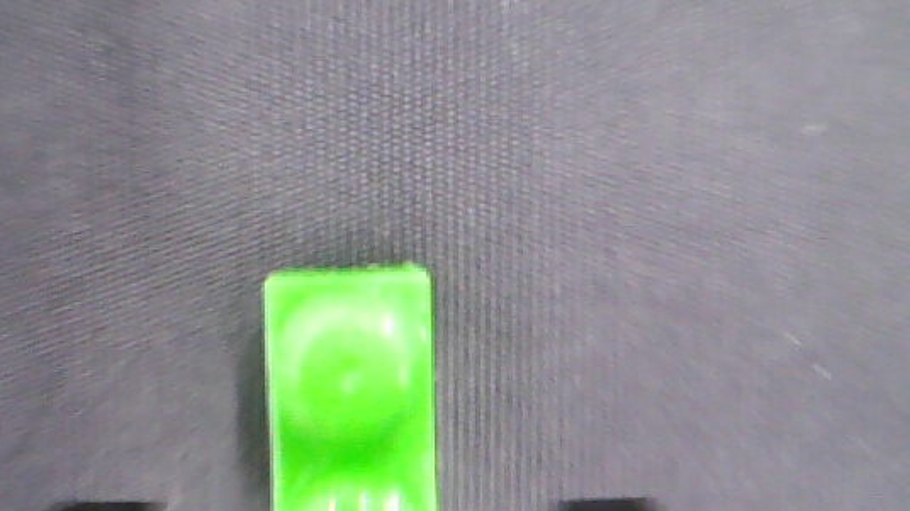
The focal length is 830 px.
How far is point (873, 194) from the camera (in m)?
0.171
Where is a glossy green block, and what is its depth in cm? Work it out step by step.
Location: (350, 340)
Edge pixels: (272, 457), (433, 452)
Apparent span = √((433 - 272)² + (457 - 452)²) = 161 px
Physical span ≈ 2.9 cm
Distance = focal length × physical span / apparent span = 830 × 2.9 / 161 = 15.0 cm
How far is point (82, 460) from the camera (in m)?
0.185
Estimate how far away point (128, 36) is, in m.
0.175
